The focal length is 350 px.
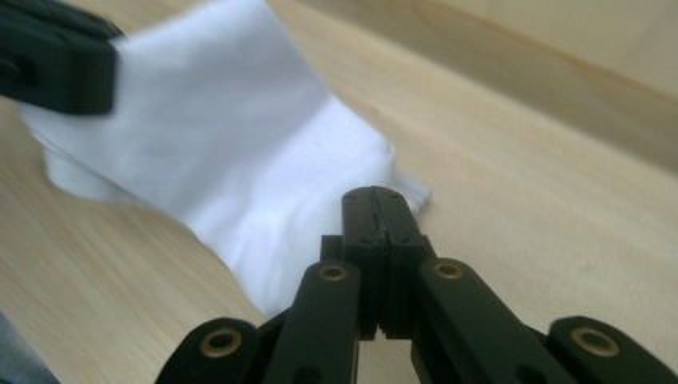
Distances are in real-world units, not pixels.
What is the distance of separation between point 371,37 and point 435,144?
0.227ft

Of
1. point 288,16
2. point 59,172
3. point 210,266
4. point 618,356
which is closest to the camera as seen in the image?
point 618,356

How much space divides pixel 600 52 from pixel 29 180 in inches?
11.85

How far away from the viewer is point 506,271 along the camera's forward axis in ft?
0.472

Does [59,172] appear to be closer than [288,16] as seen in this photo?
Yes

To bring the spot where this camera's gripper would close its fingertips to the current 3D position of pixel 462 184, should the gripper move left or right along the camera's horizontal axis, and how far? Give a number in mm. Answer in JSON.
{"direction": "right", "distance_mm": 47}

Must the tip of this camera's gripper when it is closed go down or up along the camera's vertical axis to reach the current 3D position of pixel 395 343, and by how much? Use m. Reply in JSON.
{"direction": "down", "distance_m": 0.057}

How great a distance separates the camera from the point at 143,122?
11.9cm

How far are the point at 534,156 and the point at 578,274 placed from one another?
2.05 inches

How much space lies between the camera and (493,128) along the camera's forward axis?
0.160 metres

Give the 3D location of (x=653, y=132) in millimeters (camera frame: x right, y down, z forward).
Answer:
(134, -25, 147)

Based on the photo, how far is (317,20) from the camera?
0.193 metres

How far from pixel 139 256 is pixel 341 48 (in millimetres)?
150

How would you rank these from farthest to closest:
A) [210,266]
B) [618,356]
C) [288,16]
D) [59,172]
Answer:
[288,16] → [210,266] → [59,172] → [618,356]

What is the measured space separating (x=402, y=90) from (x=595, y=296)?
0.121m

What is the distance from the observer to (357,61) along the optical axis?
18.2 centimetres

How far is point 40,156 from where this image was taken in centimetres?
20.4

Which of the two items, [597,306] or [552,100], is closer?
[597,306]

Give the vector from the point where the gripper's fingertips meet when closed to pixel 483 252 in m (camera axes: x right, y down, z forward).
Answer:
(0.053, 0.019, 0.035)

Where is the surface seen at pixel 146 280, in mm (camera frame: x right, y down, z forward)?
(-96, 44, 172)

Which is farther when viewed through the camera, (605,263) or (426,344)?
(605,263)

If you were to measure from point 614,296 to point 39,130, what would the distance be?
213mm

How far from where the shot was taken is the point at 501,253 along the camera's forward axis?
0.146m

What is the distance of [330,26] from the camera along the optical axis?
0.191 meters

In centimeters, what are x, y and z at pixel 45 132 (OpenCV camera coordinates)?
(-9.3, -1.9, 10.9)

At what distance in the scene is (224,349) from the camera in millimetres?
53

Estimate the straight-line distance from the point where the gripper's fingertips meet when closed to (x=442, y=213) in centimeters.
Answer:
5.6
